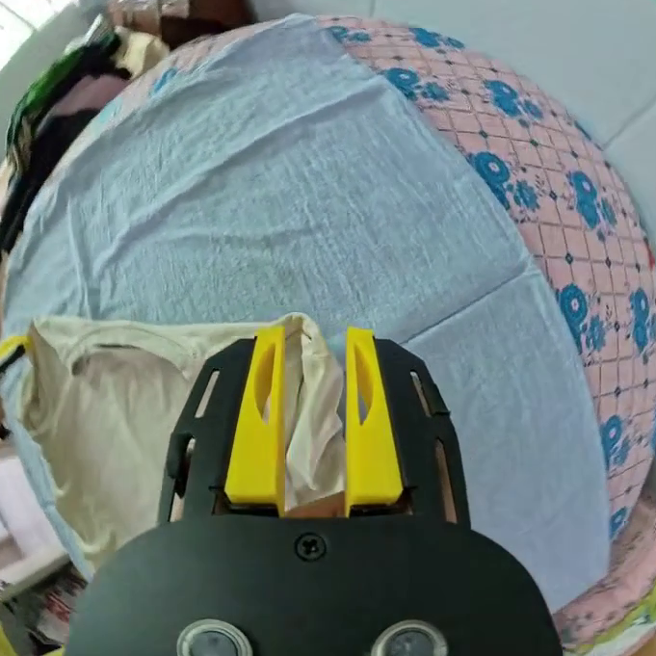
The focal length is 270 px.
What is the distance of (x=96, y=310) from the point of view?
1.174 ft

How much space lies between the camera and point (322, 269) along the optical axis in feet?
1.043

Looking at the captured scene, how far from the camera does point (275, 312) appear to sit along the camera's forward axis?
32.2 cm

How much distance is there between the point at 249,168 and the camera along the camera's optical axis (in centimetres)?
33.7

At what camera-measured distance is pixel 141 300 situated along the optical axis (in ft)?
1.137

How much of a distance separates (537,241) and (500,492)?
336 millimetres

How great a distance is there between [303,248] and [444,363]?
8.51 inches

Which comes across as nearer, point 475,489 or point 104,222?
point 475,489

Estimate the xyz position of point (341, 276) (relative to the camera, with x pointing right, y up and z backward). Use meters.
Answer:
(0.016, 0.060, -0.315)

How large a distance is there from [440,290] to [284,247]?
195 millimetres

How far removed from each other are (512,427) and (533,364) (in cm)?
8.1

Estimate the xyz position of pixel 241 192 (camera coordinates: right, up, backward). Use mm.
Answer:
(-118, 189, -336)

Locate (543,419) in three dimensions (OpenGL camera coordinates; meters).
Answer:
(0.281, -0.113, -0.270)

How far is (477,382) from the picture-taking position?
0.939ft

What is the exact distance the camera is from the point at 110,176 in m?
0.375

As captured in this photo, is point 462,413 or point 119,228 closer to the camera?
point 462,413

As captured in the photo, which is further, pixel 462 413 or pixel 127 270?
pixel 127 270

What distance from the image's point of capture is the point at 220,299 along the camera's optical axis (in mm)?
331

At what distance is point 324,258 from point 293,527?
0.983ft

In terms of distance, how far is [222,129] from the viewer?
0.348 m

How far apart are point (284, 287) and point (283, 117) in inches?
10.77
